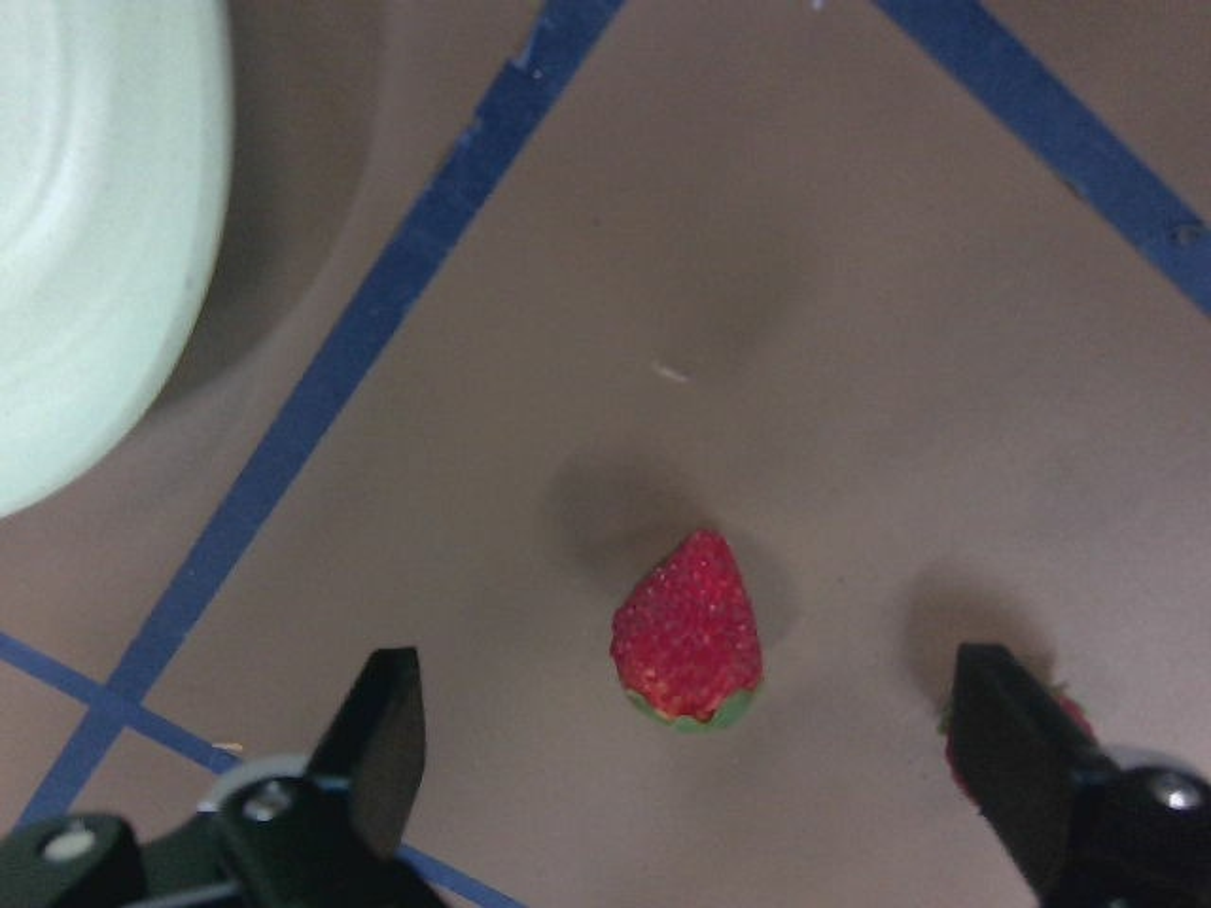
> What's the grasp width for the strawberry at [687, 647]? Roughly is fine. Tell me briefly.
1 in
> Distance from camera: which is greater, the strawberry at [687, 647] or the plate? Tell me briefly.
It would be the strawberry.
